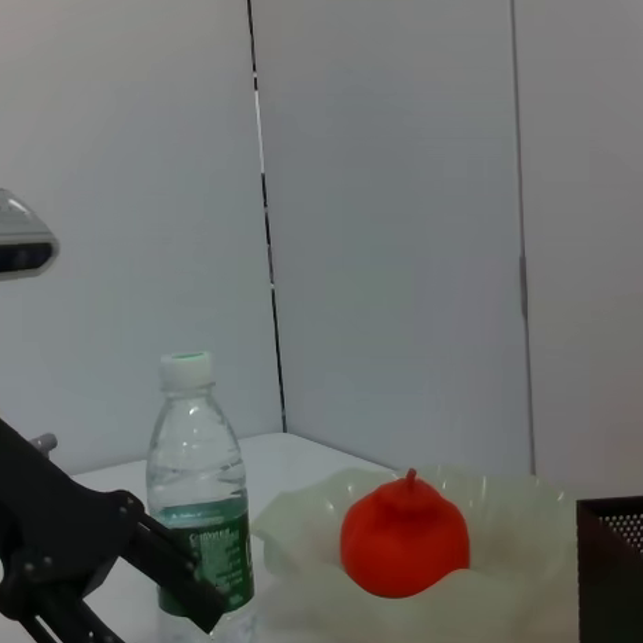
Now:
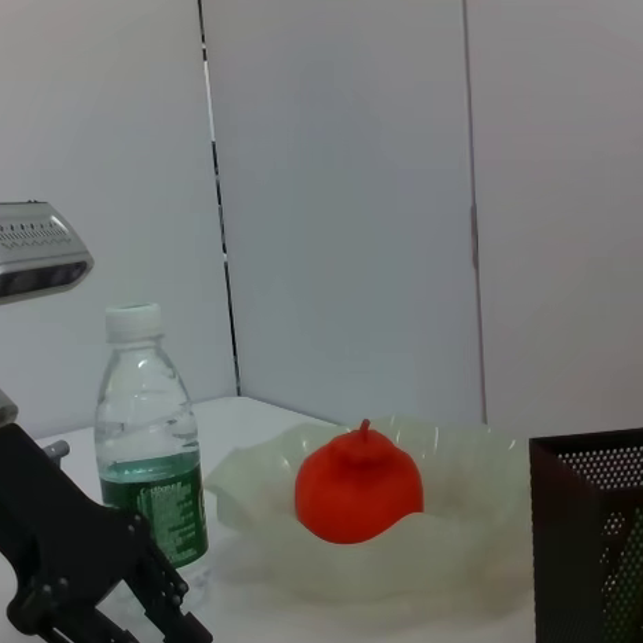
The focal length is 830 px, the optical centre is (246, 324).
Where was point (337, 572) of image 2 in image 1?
[381, 624]
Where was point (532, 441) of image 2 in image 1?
[578, 503]
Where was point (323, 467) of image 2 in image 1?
[369, 516]
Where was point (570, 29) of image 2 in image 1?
[620, 88]
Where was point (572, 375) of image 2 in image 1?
[621, 429]
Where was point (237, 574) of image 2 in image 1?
[282, 620]
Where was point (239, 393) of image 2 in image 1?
[285, 428]
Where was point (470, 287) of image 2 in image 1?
[519, 336]
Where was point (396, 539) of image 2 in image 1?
[441, 594]
